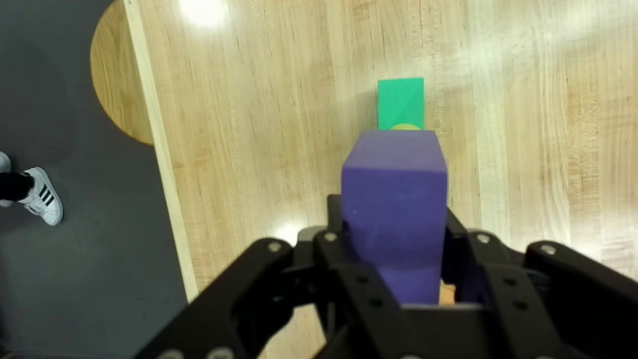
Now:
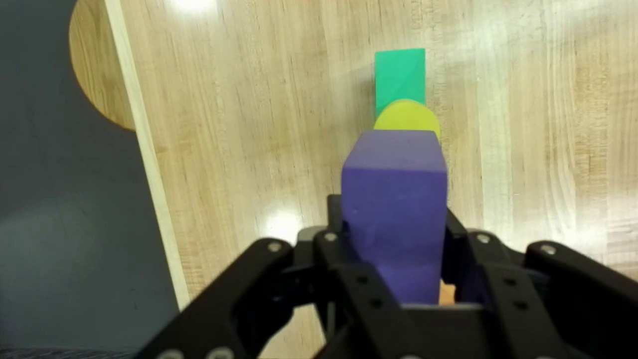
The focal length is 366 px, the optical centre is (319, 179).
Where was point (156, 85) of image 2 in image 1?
[175, 105]
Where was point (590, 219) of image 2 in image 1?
[584, 237]
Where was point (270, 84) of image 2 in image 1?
[281, 106]
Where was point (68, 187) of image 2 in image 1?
[82, 197]
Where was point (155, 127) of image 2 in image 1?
[173, 145]
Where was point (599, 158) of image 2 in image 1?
[592, 178]
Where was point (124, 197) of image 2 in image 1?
[136, 207]
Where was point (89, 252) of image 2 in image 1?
[101, 261]
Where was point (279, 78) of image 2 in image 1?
[289, 100]
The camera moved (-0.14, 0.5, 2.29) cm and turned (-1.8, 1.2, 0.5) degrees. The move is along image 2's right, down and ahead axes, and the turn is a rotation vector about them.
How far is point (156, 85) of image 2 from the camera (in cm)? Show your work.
In image 1: (175, 105)
Lens distortion: small
Corrected for the turn = (175, 105) rotated by (1.8, -1.2, -0.5) degrees = (164, 94)
Shift in y = 94 - 85 = 9 px, too small to triangulate
Depth by eye: about 40.2 cm
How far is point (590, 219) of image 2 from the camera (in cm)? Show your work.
In image 1: (584, 237)
Lens distortion: small
Corrected for the turn = (584, 237) rotated by (1.8, -1.2, -0.5) degrees = (572, 222)
Shift in x = 572 - 590 = -18 px
Pixels from centre = 572 - 319 = 253 px
Depth = (focal length * move right - pixels from centre * move ahead) / shift = (366 * (-0.14) - 253 * 2.29) / (-18) = (-51.24 - 579.37) / (-18) = -630.61 / (-18) = 35.0 cm
